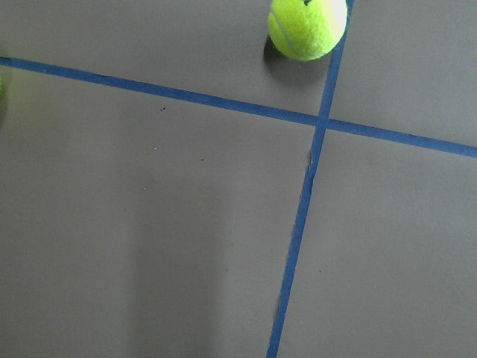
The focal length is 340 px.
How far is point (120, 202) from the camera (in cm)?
35.7
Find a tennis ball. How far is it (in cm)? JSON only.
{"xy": [305, 27], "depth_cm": 28.0}
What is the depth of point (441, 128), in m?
0.336
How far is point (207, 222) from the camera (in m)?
0.353
